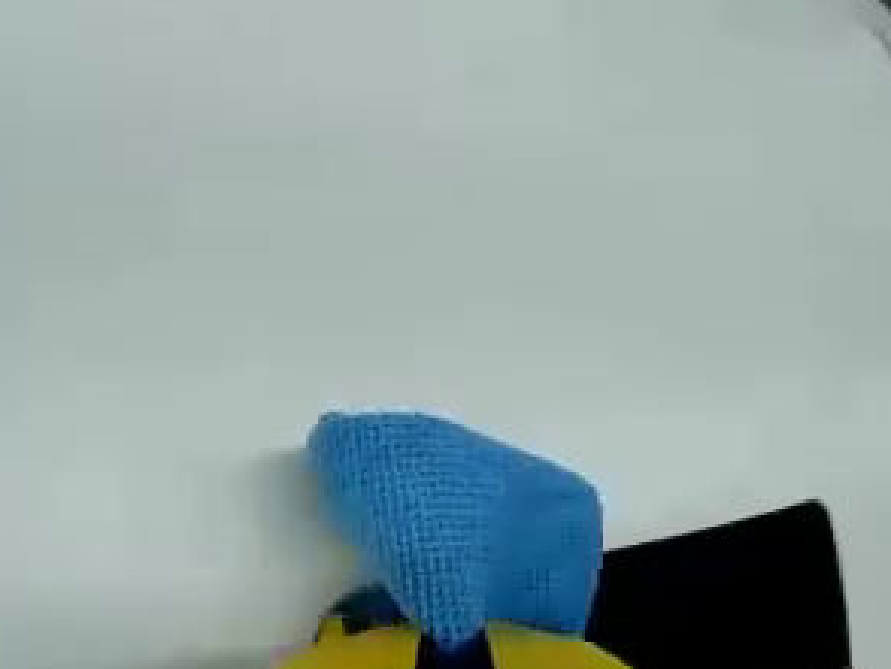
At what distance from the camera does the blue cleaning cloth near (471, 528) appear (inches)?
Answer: 4.7 inches
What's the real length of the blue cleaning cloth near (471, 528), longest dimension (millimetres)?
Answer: 63 millimetres
